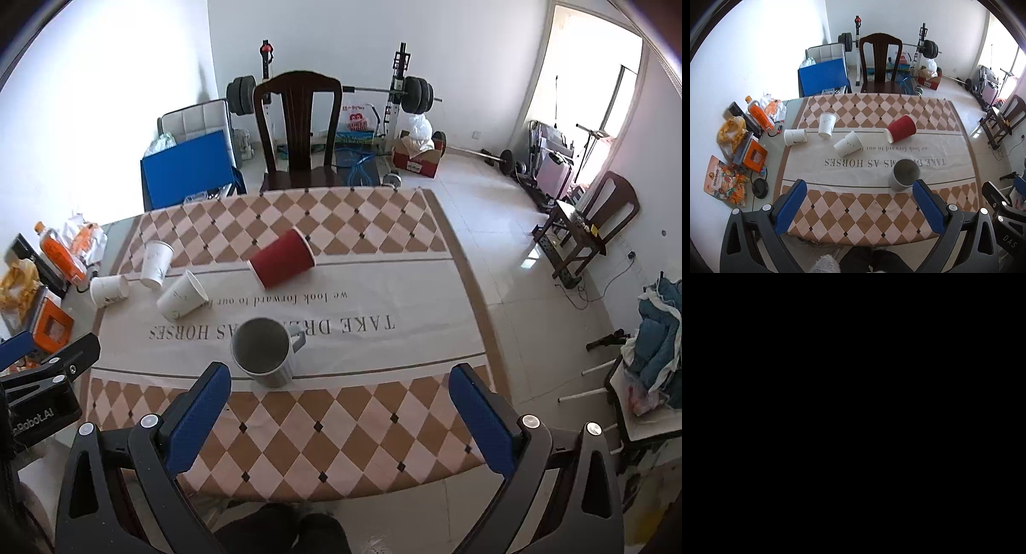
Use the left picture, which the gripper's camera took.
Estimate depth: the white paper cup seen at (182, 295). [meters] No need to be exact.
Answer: 0.42 m
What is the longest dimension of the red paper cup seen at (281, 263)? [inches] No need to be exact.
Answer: 4 in
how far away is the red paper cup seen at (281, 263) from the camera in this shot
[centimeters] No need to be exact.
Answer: 46 cm
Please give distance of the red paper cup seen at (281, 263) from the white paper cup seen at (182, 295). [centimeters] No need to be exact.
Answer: 20 cm
